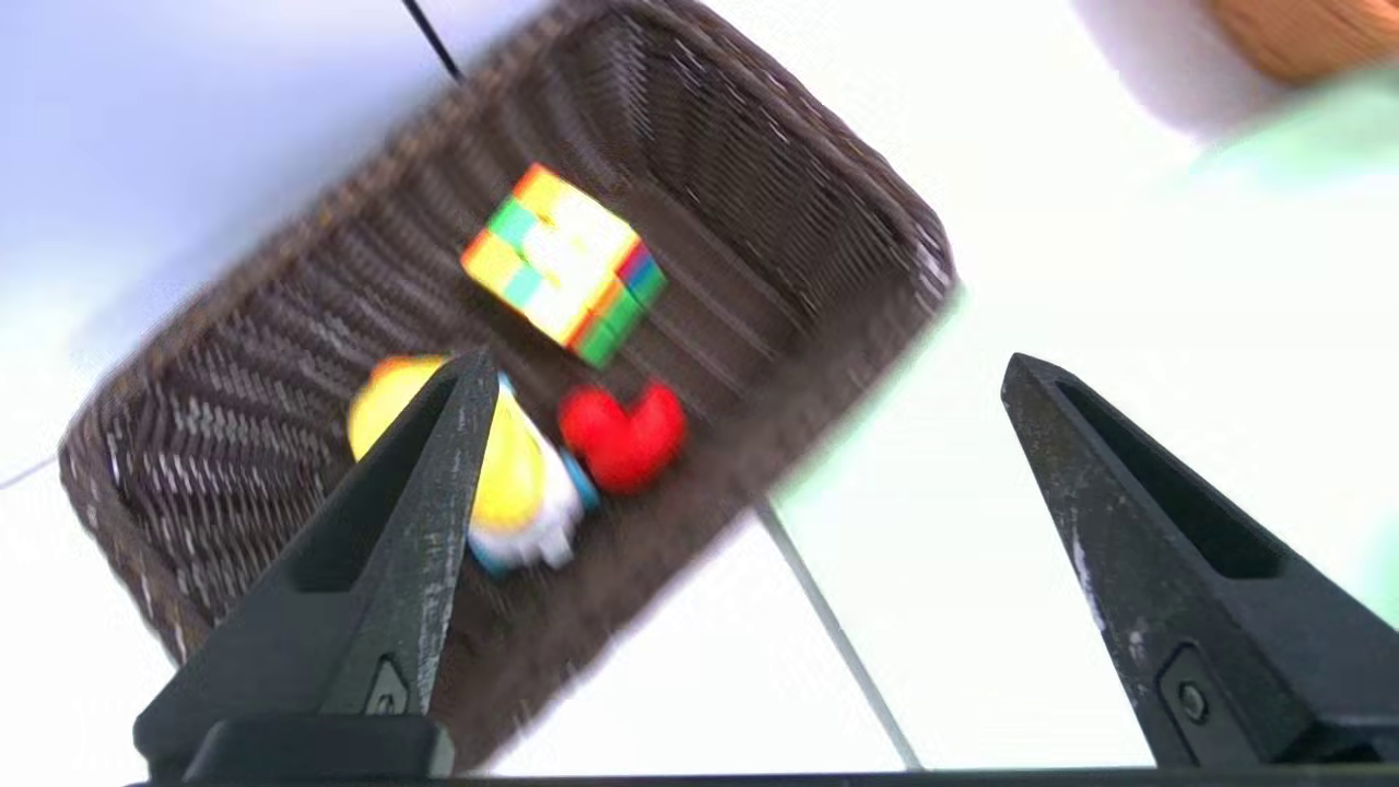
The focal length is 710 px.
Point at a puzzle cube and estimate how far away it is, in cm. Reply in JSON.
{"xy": [563, 262], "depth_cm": 30.6}
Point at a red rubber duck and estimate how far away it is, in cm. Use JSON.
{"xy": [623, 437], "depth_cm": 30.1}
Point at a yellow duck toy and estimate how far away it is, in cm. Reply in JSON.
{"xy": [514, 471], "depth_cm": 27.6}
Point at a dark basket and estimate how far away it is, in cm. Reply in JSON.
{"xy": [765, 197], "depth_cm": 31.2}
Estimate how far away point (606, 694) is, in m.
0.32
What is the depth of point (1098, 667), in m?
0.30
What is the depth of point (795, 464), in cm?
23.9
